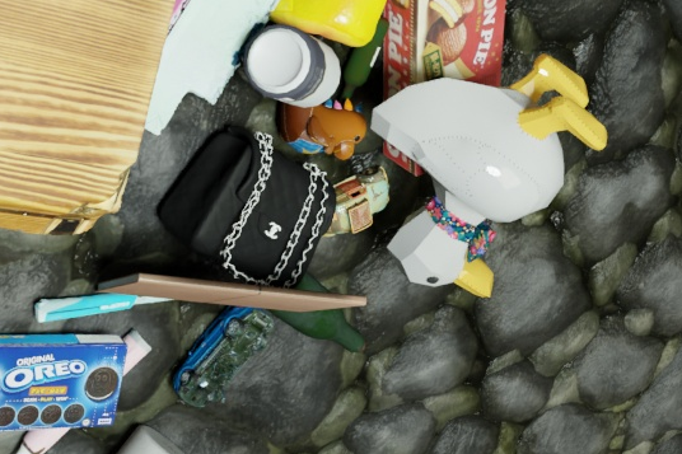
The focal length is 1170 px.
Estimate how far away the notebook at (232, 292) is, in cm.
105.7
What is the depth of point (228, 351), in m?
1.15
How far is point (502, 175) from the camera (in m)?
1.07
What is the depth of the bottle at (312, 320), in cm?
123.1
